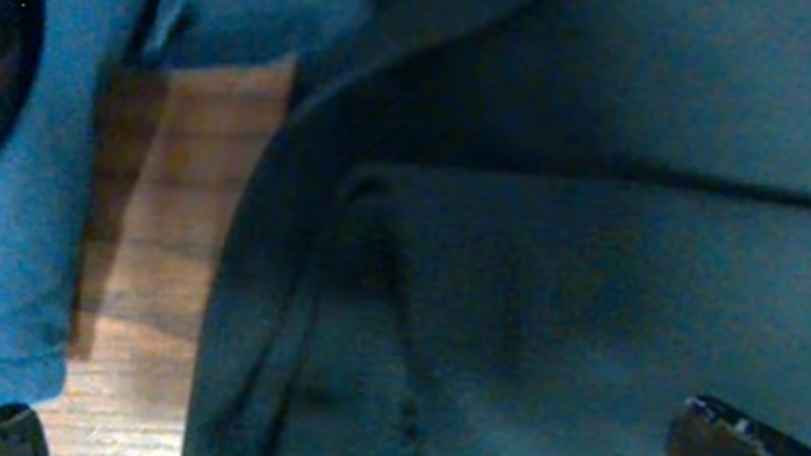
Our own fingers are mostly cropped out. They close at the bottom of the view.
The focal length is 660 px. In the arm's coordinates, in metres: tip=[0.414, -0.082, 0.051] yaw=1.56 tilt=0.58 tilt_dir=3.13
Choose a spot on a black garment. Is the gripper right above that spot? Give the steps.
Black garment: at (624, 194)
Spot straight below the gripper: (354, 380)
Offset right in the image ≈ 0.063 m
Offset up in the image ≈ 0.044 m
Image right, in the arm's axes = (cos(yaw), sin(yaw)) = (cos(1.56), sin(1.56)) = (0.011, 1.000)
Image up, in the arm's axes = (-sin(yaw), cos(yaw)) = (-1.000, 0.011)
Move = offset right · image right + offset up · image up = 0.063 · (0.011, 1.000) + 0.044 · (-1.000, 0.011) = (-0.043, 0.063) m
New position = tip + move = (0.414, -0.082) + (-0.043, 0.063) = (0.371, -0.019) m
Length of the move = √((-0.043)² + 0.063²) = 0.076 m
Lined up (within 0.02 m)? 0.076 ≥ 0.02, so no
